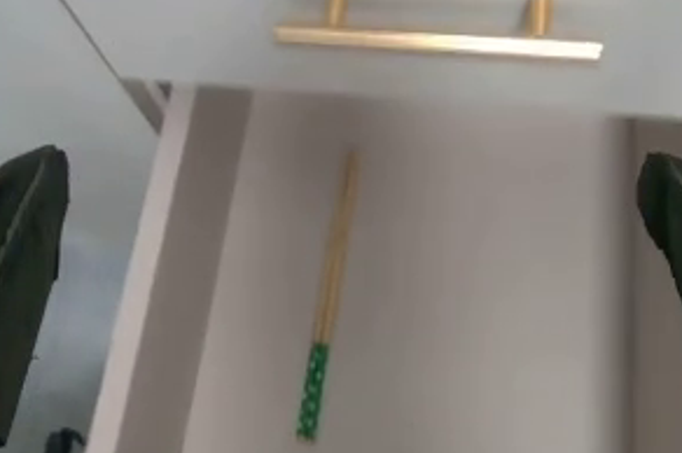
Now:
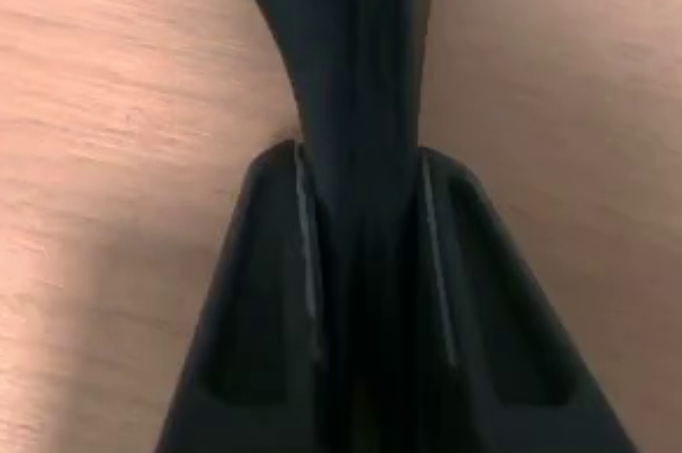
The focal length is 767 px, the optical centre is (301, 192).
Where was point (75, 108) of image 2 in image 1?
out of view
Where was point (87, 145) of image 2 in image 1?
out of view
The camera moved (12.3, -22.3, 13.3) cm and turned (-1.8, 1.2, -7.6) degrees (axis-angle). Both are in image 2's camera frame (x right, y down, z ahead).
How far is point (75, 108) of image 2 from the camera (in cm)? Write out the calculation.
Same point in image 1: out of view, so can't triangulate
Depth by eye ≈ 15.2 cm
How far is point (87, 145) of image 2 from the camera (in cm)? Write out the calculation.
Same point in image 1: out of view, so can't triangulate
Depth by eye ≈ 14.9 cm
